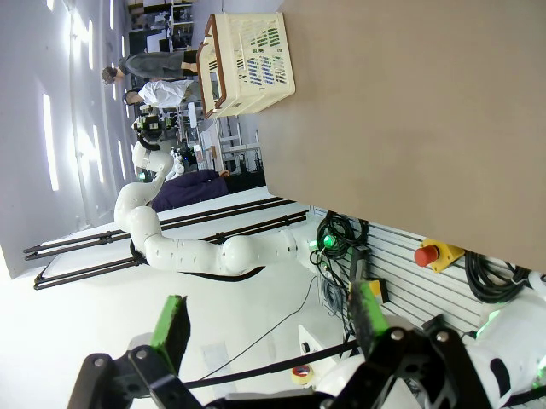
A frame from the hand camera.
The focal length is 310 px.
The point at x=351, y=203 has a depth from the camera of 68 cm.
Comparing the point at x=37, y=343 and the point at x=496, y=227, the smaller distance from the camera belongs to the point at x=496, y=227.
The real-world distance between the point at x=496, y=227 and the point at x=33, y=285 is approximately 209 cm.
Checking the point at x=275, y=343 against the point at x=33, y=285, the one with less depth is the point at x=33, y=285.
